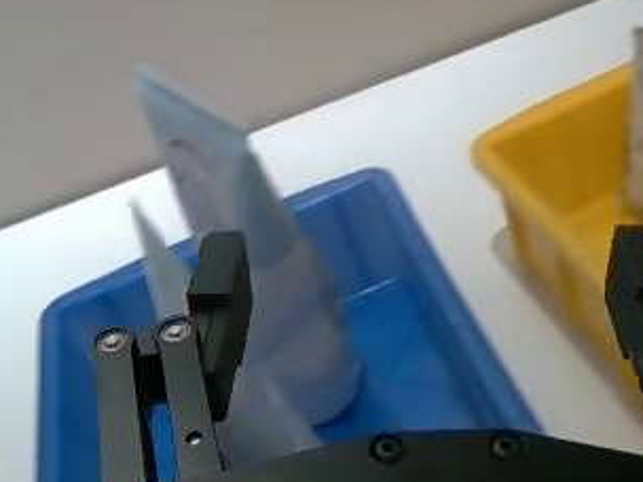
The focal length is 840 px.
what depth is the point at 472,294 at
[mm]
434 mm
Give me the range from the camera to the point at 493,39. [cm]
61.5 cm
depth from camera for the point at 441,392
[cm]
39.6 cm
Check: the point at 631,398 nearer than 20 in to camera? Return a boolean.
true
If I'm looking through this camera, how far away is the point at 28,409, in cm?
46.7 cm
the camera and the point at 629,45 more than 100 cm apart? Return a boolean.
false
